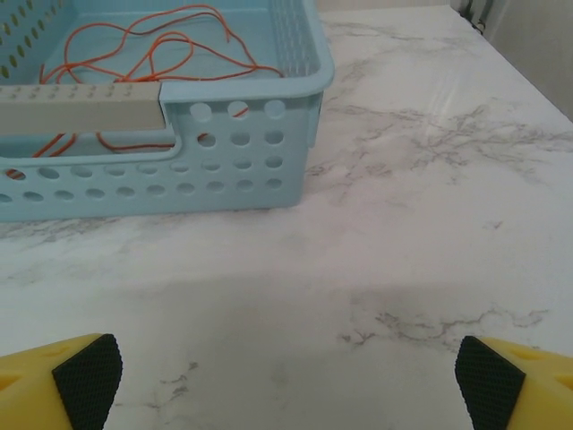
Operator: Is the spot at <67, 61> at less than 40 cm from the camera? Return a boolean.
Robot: true
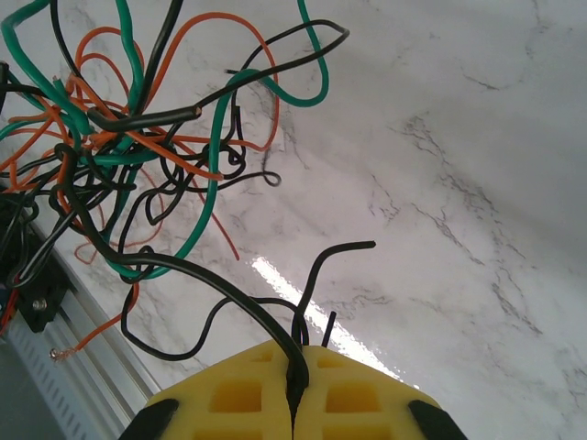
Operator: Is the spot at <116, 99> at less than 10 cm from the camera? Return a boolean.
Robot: false
